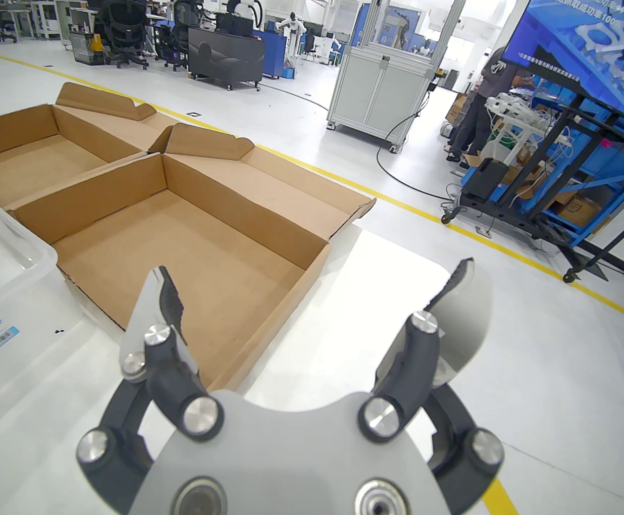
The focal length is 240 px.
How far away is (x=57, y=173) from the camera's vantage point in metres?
0.39

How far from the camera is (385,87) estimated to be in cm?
224.2

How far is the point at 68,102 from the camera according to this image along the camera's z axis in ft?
1.49

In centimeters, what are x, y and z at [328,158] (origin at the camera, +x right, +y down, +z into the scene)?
(14.4, -91.3, 219.9)

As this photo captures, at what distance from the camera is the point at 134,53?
10.296ft

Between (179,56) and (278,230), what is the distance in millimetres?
4878

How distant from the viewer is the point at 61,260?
0.940 ft

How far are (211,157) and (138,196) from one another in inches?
6.40

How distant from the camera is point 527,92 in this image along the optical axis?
100.95 inches

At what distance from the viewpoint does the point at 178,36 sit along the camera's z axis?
3.22 meters

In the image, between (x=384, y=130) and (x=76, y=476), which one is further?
(x=384, y=130)

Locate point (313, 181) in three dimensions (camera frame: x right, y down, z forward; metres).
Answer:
(0.000, -0.176, 0.549)

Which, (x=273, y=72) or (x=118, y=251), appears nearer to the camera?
(x=118, y=251)

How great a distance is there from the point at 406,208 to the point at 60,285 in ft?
6.22

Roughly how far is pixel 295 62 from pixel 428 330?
20.985ft

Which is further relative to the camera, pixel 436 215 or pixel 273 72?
pixel 273 72

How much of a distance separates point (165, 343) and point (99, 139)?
55.1 cm

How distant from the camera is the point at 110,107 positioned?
535 millimetres

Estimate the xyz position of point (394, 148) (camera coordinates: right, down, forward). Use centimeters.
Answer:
(88.2, -117.7, 256.8)

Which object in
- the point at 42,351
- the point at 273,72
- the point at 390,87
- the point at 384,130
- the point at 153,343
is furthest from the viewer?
the point at 273,72

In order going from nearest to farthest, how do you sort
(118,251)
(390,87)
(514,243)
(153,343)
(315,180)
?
(153,343) → (118,251) → (315,180) → (514,243) → (390,87)

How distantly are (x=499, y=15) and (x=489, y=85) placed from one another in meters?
3.77

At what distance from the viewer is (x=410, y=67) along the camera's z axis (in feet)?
6.78
